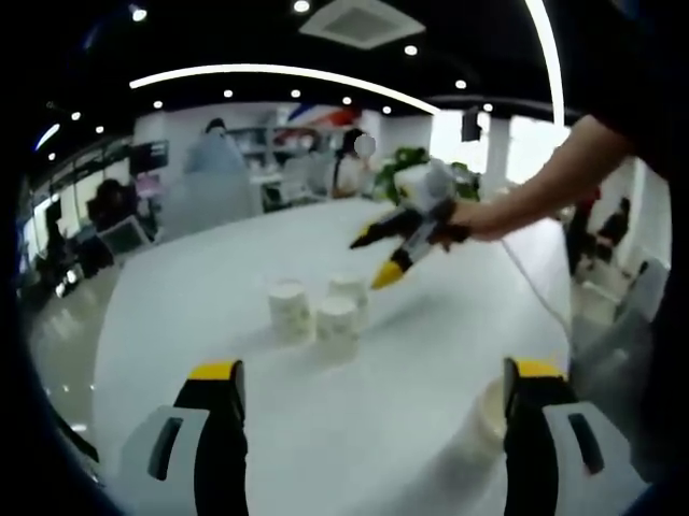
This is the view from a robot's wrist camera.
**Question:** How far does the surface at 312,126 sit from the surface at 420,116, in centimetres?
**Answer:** 278.5 centimetres

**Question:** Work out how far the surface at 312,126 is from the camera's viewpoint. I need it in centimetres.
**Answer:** 458.2 centimetres

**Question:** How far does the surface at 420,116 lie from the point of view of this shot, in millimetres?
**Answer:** 5023 millimetres

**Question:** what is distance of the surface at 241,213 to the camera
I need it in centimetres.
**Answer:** 93.9 centimetres

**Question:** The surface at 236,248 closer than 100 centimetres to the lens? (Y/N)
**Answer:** Y

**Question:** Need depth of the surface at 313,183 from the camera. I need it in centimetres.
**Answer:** 242.7 centimetres

